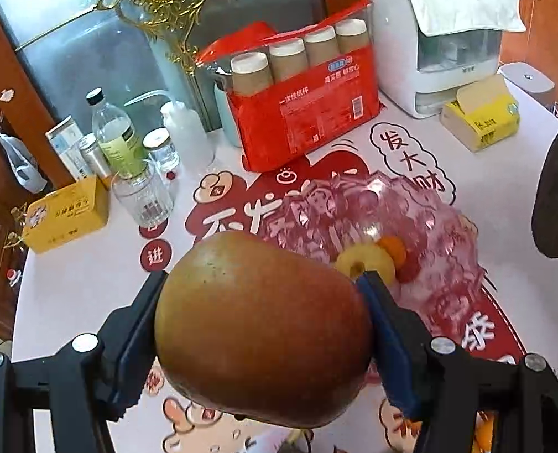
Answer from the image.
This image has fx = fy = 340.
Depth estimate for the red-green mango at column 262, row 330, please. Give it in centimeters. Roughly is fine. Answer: About 8cm from the camera.
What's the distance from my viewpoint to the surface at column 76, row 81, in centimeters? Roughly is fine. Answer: It's about 53cm away.
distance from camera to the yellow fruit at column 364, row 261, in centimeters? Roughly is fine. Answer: Approximately 38cm.
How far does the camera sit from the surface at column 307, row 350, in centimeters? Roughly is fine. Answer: It's 8cm away.
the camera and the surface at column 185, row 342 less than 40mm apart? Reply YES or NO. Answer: NO
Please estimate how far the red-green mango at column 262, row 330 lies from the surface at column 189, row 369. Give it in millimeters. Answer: Best guess: 22mm.
